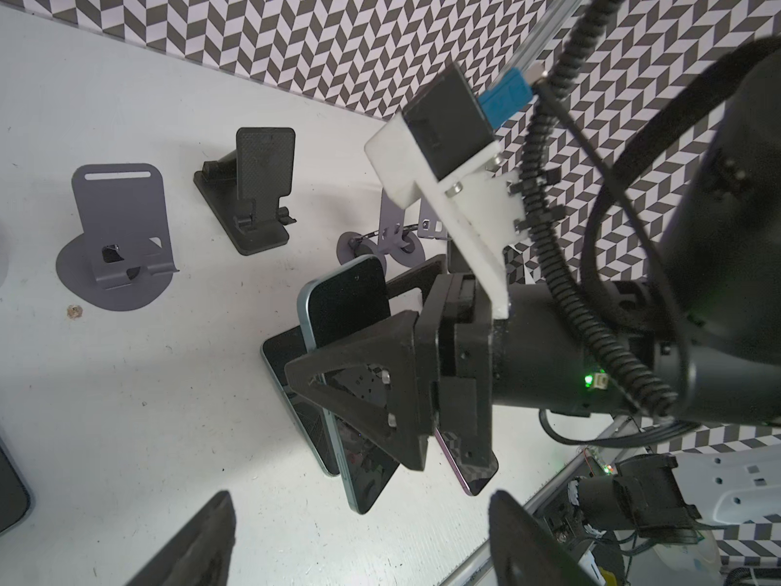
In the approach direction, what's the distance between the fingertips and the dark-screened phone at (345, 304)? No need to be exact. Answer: Approx. 0.10 metres.
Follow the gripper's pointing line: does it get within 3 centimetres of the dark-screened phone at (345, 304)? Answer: yes
